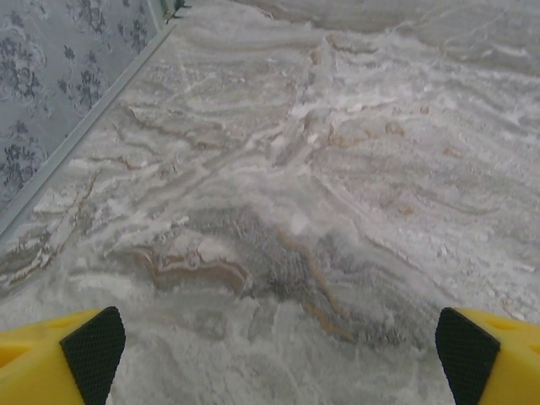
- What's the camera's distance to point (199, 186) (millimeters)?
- Somewhere near 228mm.
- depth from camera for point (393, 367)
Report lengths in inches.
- Estimated at 6.0in.
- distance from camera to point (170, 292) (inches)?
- I'd estimate 7.2in.
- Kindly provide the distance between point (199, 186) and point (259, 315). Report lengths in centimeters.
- Roughly 10.0cm.
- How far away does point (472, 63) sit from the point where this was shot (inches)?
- I'd say 11.4in.
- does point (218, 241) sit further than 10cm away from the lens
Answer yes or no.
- yes
